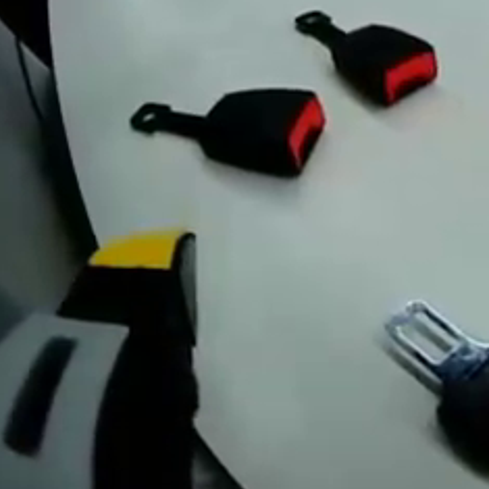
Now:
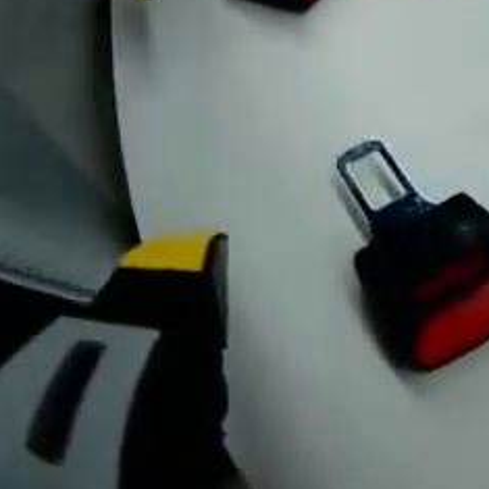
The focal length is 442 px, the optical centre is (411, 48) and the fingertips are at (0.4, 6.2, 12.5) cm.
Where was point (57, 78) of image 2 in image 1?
[20, 246]
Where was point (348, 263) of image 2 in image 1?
[430, 416]
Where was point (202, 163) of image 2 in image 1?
[236, 342]
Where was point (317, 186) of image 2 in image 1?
[365, 350]
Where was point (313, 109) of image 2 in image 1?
[331, 276]
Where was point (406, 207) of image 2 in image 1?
[464, 355]
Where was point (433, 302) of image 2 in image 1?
out of view
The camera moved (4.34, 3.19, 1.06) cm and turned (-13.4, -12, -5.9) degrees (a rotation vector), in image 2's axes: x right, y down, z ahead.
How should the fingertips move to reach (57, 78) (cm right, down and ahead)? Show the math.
Same point in image 1: (20, 246)
Lens distortion: too large to triangulate
Estimated depth: about 22.1 cm
Right of the camera: about -23.3 cm
Down from the camera: about 2.0 cm
Offset = (right, down, depth) - fingertips = (-23.3, 2.0, 22.1) - (0.4, 6.2, 12.5) = (-23.7, -4.2, 9.6) cm
Between the fingers? no
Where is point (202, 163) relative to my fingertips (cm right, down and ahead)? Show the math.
Same point in image 1: (236, 342)
Lens distortion: too large to triangulate
Estimated depth: about 18.6 cm
Right of the camera: about -9.8 cm
Down from the camera: about 5.4 cm
Offset = (right, down, depth) - fingertips = (-9.8, 5.4, 18.6) - (0.4, 6.2, 12.5) = (-10.2, -0.8, 6.1) cm
Between the fingers? no
